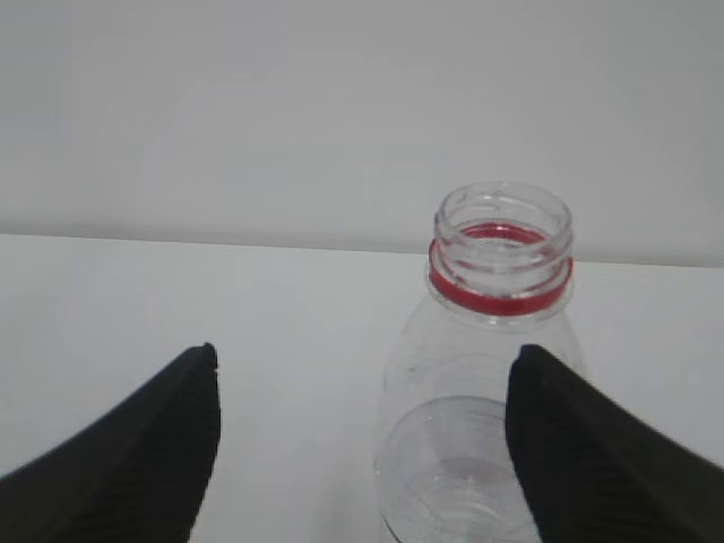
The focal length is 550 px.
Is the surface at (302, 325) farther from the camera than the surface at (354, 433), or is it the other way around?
The surface at (302, 325)
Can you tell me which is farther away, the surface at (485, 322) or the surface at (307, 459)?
The surface at (307, 459)
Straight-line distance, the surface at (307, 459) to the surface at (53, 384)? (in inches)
7.1 inches
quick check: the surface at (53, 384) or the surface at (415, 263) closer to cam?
The surface at (53, 384)
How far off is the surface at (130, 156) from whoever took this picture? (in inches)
18.2 inches
